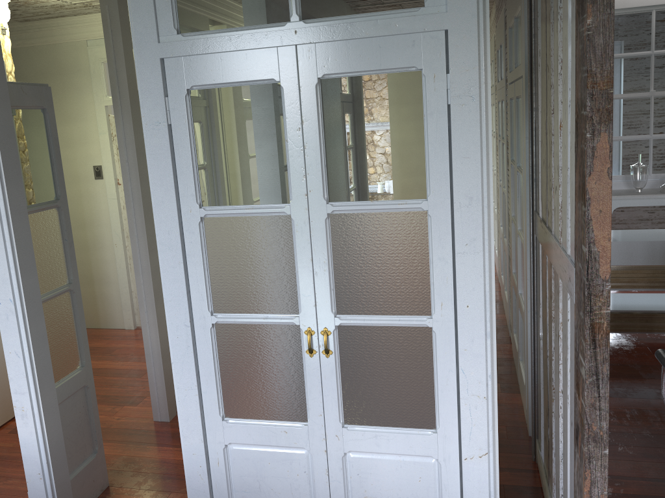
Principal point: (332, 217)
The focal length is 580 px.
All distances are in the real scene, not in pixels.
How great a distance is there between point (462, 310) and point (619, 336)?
3.34 metres

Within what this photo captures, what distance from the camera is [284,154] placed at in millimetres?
2107

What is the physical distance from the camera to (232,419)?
7.73ft

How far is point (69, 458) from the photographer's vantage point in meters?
2.90

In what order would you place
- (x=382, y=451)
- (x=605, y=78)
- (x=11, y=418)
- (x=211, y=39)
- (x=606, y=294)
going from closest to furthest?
(x=605, y=78), (x=606, y=294), (x=211, y=39), (x=382, y=451), (x=11, y=418)

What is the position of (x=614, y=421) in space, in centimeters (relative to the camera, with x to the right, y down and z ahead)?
(170, 124, 347)

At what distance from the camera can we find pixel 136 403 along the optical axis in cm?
414

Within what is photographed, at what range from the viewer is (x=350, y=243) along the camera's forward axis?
211 centimetres

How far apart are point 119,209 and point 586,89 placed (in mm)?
4781

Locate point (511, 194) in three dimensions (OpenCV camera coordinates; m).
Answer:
(1.31, -0.17, 4.21)

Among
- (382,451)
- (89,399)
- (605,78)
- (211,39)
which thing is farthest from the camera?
(89,399)

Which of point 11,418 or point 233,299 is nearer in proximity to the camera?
point 233,299

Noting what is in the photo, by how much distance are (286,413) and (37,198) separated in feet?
5.12

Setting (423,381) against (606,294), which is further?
(423,381)

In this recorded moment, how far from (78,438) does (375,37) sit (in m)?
2.50

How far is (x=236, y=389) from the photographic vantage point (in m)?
2.33

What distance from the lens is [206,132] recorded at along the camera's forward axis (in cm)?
216

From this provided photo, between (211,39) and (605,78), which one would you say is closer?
(605,78)

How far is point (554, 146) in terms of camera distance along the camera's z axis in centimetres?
223

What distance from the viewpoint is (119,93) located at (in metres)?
3.49

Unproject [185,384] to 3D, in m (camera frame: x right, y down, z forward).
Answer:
(-0.60, 0.68, 2.35)

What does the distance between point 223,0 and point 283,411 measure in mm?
1585

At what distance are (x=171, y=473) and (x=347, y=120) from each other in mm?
2381
